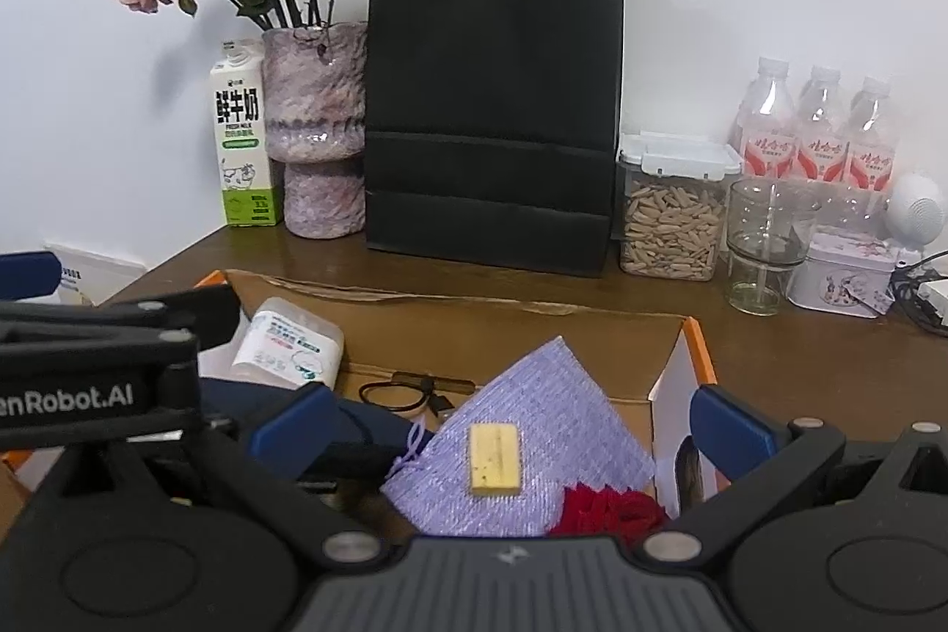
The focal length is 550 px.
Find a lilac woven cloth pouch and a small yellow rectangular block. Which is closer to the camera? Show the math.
Lilac woven cloth pouch: at (536, 433), depth ≈ 25.4 cm
Small yellow rectangular block: at (494, 459), depth ≈ 23.0 cm
Compare the depths: 23.0 < 25.4
Closer: small yellow rectangular block
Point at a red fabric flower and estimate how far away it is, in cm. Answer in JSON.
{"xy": [610, 511], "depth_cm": 20.9}
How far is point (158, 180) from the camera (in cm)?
80.2
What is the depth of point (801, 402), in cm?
35.9
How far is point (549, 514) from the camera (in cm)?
22.0
